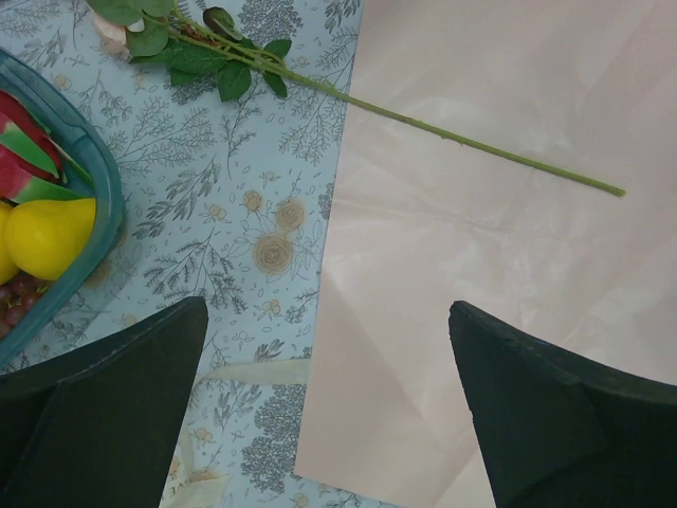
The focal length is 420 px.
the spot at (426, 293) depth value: 0.404 meters
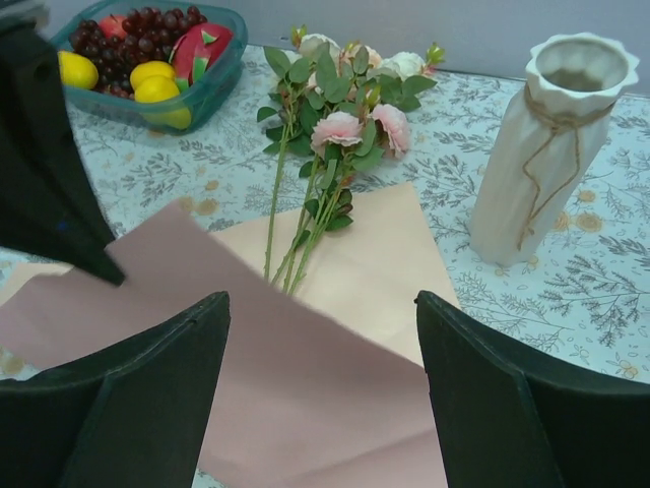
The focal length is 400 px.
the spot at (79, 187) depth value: 0.188 meters
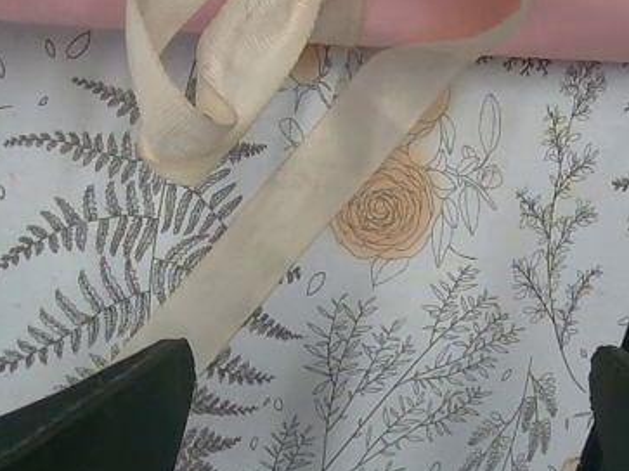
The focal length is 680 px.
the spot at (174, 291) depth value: 0.234 meters
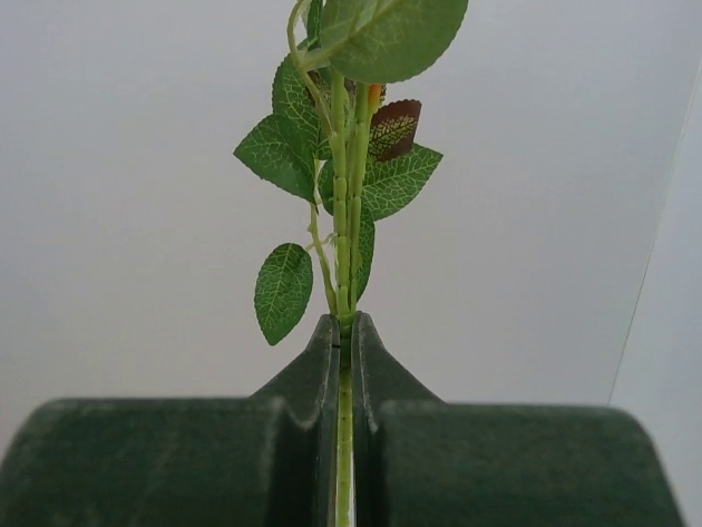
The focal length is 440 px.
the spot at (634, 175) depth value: 0.496 meters
